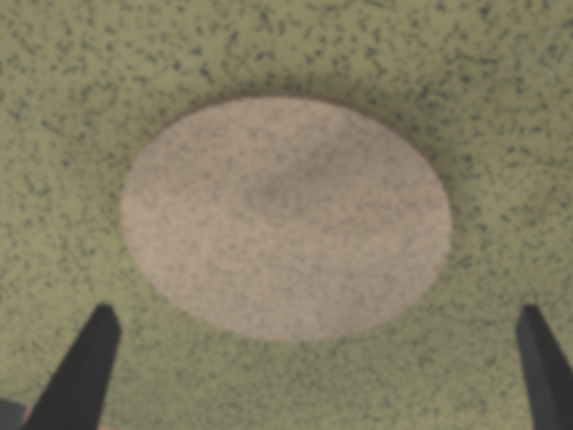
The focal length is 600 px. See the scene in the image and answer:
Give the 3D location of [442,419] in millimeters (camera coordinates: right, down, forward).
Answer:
(64, 87, 237)

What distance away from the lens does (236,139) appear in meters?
0.144

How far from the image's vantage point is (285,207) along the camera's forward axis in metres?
0.157

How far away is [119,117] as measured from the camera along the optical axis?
0.481ft

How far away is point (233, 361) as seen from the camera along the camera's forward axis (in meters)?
0.215

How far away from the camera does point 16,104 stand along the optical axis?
0.479ft

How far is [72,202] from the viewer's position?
168 millimetres

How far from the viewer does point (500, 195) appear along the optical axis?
15.5 centimetres

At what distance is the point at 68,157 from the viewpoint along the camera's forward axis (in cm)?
15.7
